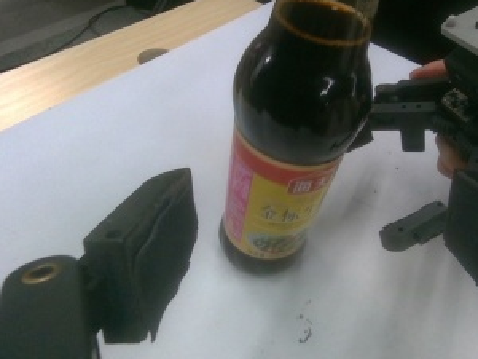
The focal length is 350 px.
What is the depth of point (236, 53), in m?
0.450
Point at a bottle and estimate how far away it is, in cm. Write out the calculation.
Pixel: (297, 128)
Endpoints: (235, 110), (367, 122)
Size in the image = sqrt((367 - 235)^2 + (122 - 110)^2) = 133 px
Actual size: about 5.9 cm
Distance = focal length * actual size / size in the image = 350 * 5.9 / 133 = 15.5 cm
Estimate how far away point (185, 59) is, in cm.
41.9
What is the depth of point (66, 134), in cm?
30.9
